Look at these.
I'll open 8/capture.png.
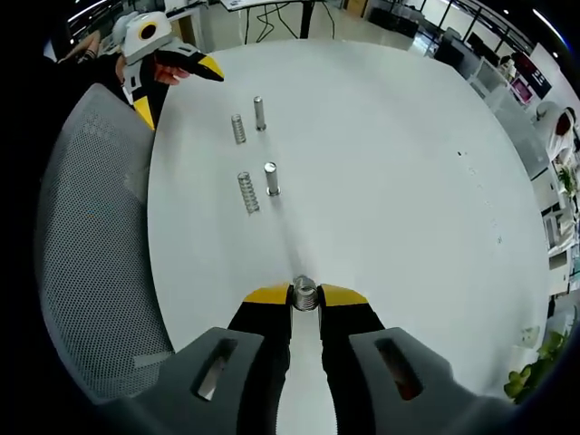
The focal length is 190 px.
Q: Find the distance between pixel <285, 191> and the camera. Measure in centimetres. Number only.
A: 24.4
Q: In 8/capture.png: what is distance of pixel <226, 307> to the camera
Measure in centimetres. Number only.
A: 18.2
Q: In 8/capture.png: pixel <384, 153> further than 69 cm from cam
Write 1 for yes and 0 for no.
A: 0
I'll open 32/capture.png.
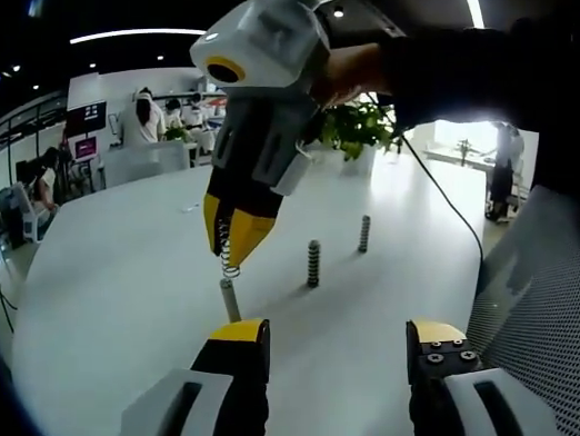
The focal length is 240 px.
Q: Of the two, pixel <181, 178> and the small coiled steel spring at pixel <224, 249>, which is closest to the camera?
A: small coiled steel spring at pixel <224, 249>
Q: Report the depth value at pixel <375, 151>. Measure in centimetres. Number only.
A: 76.4
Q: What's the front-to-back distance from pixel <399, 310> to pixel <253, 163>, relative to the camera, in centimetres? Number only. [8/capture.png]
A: 6.4
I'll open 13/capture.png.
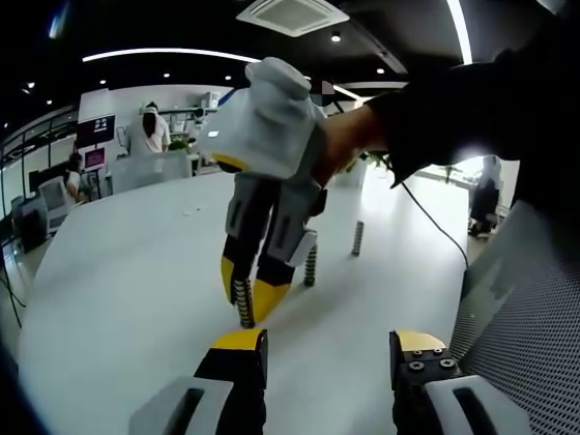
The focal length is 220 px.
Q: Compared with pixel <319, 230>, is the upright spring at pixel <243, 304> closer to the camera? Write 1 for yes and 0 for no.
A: 1
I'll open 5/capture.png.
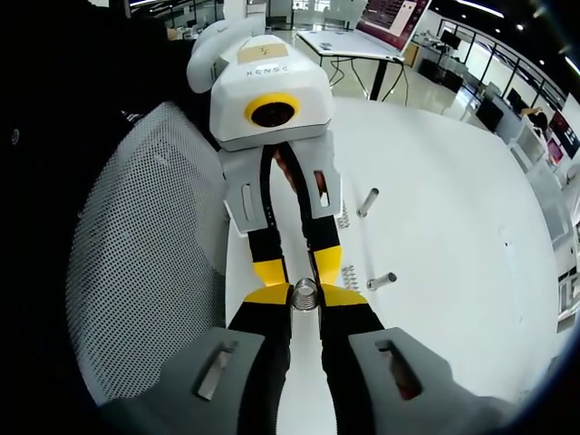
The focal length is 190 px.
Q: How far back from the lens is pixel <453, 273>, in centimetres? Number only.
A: 23.8
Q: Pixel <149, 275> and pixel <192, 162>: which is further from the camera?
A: pixel <192, 162>
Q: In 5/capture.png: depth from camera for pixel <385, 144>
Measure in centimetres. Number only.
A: 40.3
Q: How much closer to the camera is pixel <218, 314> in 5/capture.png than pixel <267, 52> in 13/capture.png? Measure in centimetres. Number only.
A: 318.4
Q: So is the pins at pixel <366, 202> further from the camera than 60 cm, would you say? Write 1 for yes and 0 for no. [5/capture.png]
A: 0
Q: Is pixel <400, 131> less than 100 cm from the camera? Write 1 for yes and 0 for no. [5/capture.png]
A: 1
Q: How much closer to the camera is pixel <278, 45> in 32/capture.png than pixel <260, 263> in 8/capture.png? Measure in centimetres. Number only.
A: 10.7
